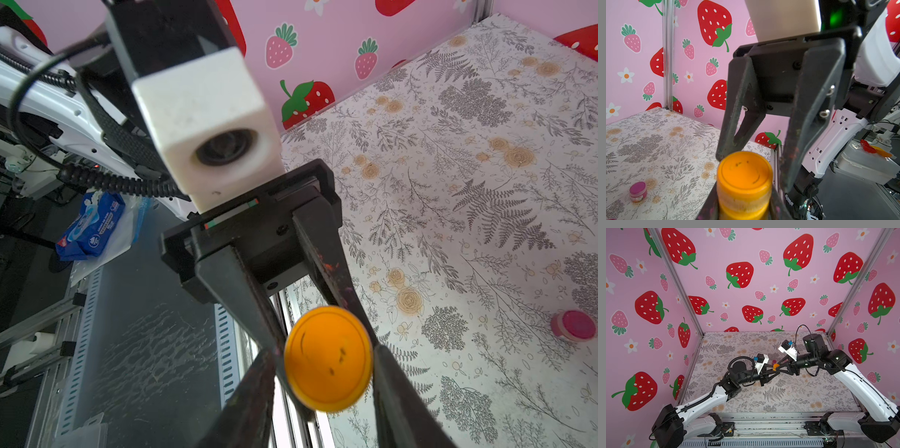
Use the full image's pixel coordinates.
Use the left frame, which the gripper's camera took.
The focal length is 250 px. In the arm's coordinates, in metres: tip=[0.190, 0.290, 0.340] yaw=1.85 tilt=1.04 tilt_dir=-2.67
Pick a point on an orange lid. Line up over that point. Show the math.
Orange lid: pixel (327, 364)
Where the gripper would land: (323, 363)
Error right in the image ≈ 0.006 m
Error up in the image ≈ -0.002 m
Image right, in the arm's axes = (cos(yaw), sin(yaw)) = (cos(1.85), sin(1.85)) = (-0.276, 0.961)
Image up, in the arm's axes = (-sin(yaw), cos(yaw)) = (-0.961, -0.276)
Move = error right × image right + error up × image up = 0.006 × (-0.276, 0.961) + (-0.002) × (-0.961, -0.276) = (0.000, 0.006) m
Target = tip + move = (0.190, 0.290) + (0.000, 0.006) = (0.190, 0.296) m
Length of the move = √(0.000² + 0.006²) = 0.006 m
Already lined up (within 0.02 m)? 0.006 < 0.02, so yes
